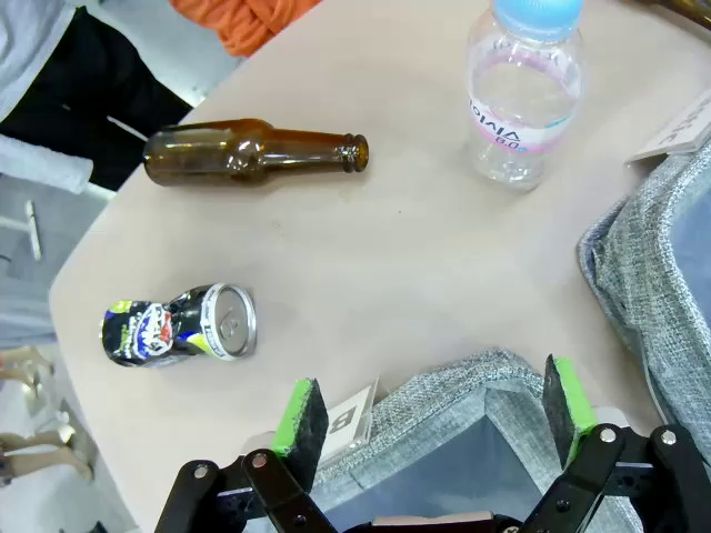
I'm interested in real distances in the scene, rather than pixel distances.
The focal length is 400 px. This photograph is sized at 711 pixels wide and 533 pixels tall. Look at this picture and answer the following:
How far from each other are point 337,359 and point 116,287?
0.766 ft

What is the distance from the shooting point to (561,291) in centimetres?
23.5

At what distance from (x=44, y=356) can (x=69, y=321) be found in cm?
170.9

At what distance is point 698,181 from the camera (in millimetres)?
129

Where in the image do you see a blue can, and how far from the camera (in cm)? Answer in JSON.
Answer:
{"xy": [179, 324], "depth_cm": 26.0}

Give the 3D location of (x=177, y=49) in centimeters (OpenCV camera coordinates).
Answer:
(-81.6, -102.2, 152.4)

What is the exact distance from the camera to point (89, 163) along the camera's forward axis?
72.3 cm

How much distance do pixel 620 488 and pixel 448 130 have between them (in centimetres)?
25.2

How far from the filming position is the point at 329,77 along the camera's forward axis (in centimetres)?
31.3

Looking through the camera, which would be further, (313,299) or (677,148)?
(313,299)

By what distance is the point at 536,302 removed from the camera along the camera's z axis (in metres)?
0.239

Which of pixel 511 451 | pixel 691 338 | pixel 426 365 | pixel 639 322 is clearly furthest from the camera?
pixel 426 365

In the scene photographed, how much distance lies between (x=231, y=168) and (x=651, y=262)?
267 mm

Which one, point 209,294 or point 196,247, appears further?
point 196,247

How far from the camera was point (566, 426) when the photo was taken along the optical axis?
0.102m

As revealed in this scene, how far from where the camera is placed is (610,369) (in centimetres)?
21.8

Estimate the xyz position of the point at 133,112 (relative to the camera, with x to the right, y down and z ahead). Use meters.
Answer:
(-0.500, -0.361, 0.766)

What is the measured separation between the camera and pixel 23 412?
1.415m
